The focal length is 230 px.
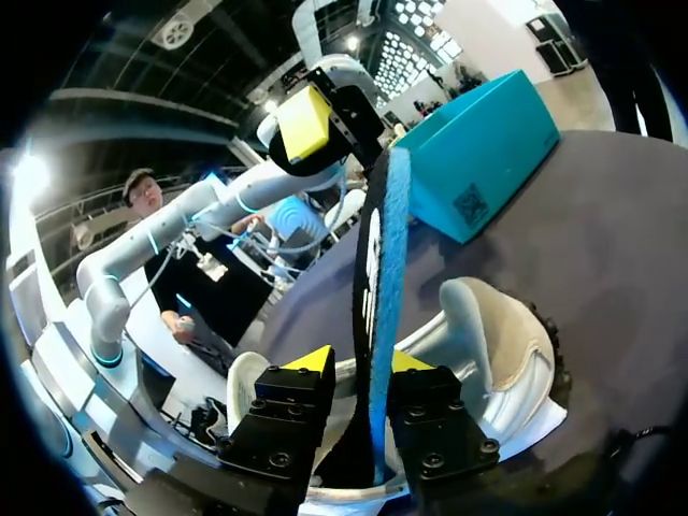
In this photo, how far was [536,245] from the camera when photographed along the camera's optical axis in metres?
0.19

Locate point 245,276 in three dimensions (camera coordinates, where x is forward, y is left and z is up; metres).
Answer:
(0.916, 0.504, -0.055)

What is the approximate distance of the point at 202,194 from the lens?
0.44 m

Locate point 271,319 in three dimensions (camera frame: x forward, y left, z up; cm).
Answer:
(83.6, 34.9, -22.1)

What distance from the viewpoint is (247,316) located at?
2.927 ft

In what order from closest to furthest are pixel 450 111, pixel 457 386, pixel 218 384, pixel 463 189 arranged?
pixel 457 386 < pixel 463 189 < pixel 450 111 < pixel 218 384

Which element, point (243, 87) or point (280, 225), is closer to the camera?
point (280, 225)

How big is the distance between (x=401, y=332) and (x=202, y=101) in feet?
22.49

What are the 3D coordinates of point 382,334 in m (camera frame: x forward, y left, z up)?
(0.062, -0.007, -0.020)

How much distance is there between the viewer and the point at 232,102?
15.008 ft

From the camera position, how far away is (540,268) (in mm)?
169

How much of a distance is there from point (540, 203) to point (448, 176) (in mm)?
130

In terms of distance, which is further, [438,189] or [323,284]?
[323,284]

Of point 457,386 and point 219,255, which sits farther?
point 219,255

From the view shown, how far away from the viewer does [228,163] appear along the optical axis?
5882mm

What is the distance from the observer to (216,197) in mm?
446

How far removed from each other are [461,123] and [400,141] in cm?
36.2

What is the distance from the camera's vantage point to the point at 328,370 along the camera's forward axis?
9.8 cm

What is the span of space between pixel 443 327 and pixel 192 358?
3.34 metres

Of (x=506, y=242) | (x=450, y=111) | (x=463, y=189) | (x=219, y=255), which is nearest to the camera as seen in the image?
(x=506, y=242)

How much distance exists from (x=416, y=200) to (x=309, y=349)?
335 mm

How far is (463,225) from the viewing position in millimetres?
274

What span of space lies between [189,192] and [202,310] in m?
0.59
